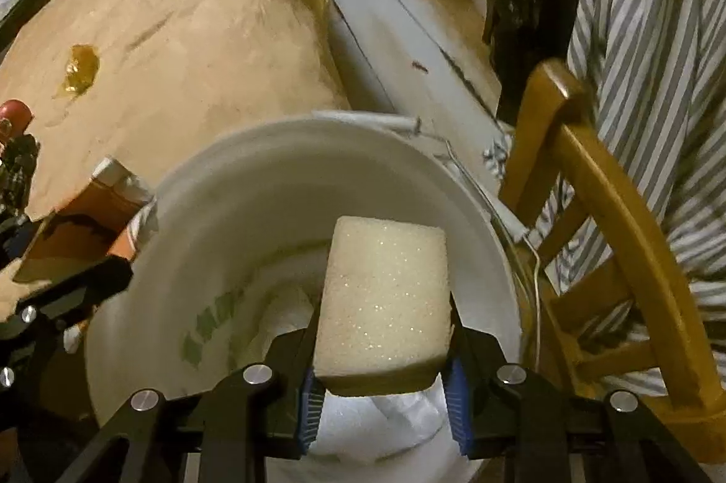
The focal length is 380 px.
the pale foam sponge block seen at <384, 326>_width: 33 millimeters
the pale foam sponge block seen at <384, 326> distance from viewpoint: 89 millimeters
